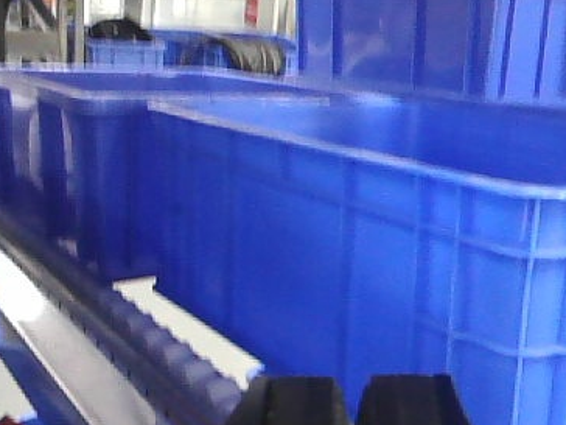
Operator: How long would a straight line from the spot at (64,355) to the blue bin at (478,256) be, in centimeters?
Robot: Around 33.0 centimeters.
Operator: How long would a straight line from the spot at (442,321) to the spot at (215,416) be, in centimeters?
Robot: Around 16.4 centimeters.
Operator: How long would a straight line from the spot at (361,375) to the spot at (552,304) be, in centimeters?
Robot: Around 13.1 centimeters.
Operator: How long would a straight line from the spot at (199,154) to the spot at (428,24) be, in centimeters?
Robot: Around 51.4 centimeters.
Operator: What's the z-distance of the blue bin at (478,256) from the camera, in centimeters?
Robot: 35.9 centimeters from the camera.
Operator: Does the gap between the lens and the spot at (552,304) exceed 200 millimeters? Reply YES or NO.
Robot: YES
